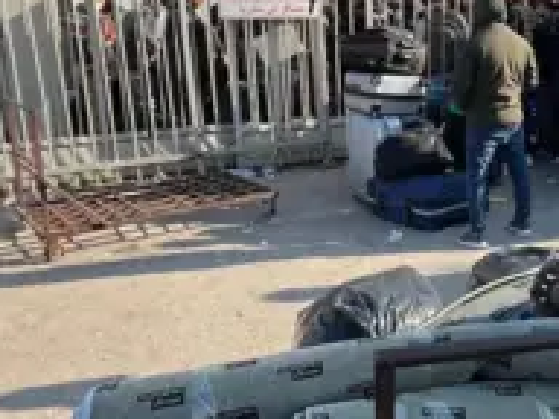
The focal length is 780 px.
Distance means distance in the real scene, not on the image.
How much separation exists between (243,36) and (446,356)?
655 centimetres

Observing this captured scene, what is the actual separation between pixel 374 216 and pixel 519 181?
132cm

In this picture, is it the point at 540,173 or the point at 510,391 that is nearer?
the point at 510,391

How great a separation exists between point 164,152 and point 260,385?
231 inches

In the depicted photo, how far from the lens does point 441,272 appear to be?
523 centimetres

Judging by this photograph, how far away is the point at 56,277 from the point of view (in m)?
5.75

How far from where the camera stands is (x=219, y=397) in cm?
228

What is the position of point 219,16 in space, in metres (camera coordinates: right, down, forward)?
(-0.51, -1.87, 7.88)

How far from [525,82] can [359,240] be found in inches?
68.5

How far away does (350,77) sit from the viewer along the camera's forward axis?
22.9 feet

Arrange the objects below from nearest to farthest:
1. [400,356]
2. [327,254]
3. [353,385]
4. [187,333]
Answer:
[400,356] < [353,385] < [187,333] < [327,254]

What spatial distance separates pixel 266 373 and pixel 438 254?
3.47 m

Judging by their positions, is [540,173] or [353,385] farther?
[540,173]

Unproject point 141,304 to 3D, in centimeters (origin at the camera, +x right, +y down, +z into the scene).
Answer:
(-74, 55, 518)

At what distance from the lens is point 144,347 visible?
4.61m

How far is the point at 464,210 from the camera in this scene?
6.14 m

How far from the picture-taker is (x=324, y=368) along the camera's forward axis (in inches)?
89.7

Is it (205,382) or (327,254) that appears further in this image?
(327,254)

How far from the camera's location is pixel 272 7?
7376 mm

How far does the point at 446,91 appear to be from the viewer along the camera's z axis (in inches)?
276

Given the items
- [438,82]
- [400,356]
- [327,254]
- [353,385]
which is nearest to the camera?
[400,356]

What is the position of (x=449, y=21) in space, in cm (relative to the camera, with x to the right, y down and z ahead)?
(174, -194, 788)

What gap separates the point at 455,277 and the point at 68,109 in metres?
4.30
